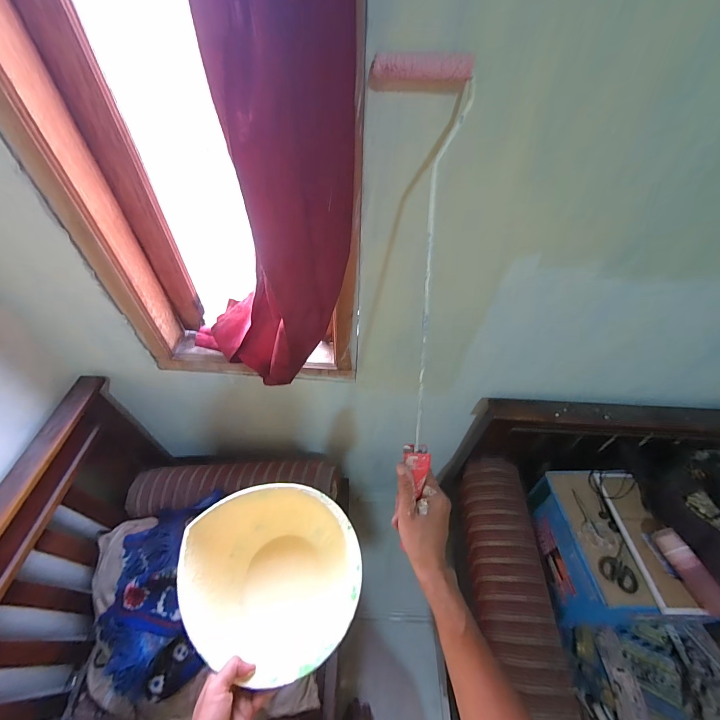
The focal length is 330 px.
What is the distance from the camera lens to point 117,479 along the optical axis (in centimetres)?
92.9

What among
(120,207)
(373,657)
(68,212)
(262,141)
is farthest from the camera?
(373,657)

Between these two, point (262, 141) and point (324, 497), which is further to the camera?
point (324, 497)

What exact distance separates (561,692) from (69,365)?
1302 mm

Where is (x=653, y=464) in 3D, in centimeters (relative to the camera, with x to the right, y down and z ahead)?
(73.5, 26.3, 83.6)

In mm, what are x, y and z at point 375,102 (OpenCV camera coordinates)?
(19, -308, 399)

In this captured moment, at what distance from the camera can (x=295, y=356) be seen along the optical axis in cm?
57.3

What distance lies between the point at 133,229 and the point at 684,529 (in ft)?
4.434

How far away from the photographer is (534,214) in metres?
0.507

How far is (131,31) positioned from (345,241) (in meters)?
0.422

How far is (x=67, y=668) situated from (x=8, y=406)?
68.5 cm

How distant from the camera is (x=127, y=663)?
701 mm

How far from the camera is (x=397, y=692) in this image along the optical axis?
3.514ft

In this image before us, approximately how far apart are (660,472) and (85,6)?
1378 millimetres

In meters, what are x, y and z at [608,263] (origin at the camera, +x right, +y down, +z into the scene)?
(0.426, -0.165, 0.573)

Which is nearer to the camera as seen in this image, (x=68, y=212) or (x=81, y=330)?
(x=68, y=212)

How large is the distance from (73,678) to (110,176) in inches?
45.85

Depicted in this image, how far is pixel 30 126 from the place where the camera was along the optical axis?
454mm

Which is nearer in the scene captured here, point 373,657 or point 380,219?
point 380,219

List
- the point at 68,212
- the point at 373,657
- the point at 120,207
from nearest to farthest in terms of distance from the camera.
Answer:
the point at 68,212
the point at 120,207
the point at 373,657

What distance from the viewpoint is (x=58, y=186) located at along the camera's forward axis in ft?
1.677

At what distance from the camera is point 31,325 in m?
0.739

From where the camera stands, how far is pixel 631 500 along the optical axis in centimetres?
80.7
